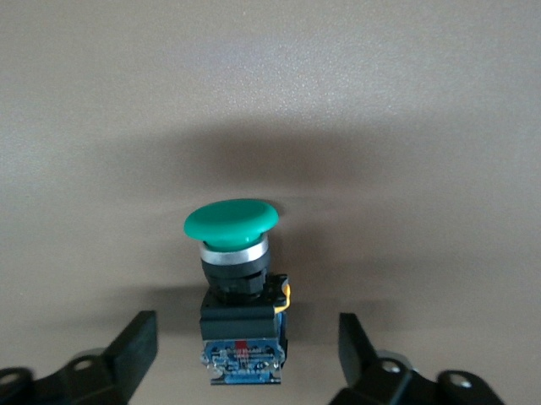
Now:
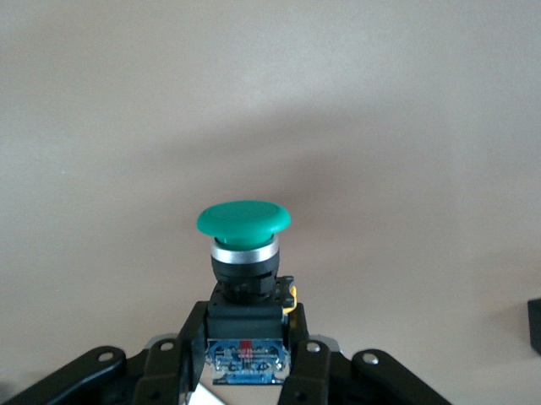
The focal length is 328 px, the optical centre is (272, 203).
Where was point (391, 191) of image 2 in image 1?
[420, 345]
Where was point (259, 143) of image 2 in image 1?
[132, 203]
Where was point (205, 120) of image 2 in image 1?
[18, 136]
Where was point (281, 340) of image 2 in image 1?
moved
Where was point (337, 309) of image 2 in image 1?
out of view
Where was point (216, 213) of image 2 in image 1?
moved
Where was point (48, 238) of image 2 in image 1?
out of view
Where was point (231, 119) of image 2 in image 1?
[73, 141]
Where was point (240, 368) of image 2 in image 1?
moved
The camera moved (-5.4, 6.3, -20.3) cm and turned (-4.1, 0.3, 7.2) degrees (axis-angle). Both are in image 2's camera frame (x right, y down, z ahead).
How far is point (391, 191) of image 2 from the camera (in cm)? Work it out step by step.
In image 1: (420, 345)
Lens distortion: small
With the camera's turn undone = (420, 345) rotated by (4.1, -0.3, -7.2) degrees = (429, 299)
Parallax in y = 299 - 191 = 108 px
Pixels from centre = 299 - 203 = 96 px
Depth = (focal length × move down - pixels from centre × move ahead) / parallax = (328 × 6.3 - 96 × (-20.3)) / 108 = (2066.4 - (-1948.8)) / 108 = 4015.2 / 108 = 37.2 cm
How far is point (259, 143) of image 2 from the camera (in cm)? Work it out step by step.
In image 1: (132, 203)
Lens distortion: small
With the camera's turn undone = (132, 203) rotated by (4.1, -0.3, -7.2) degrees = (130, 197)
Parallax in x = 130 - 259 = -129 px
Pixels from centre = 130 - 272 = -142 px
Depth = (focal length × move right - pixels from centre × move ahead) / parallax = (328 × (-5.4) - (-142) × (-20.3)) / (-129) = (-1771.2 - 2882.6) / (-129) = -4653.8 / (-129) = 36.1 cm
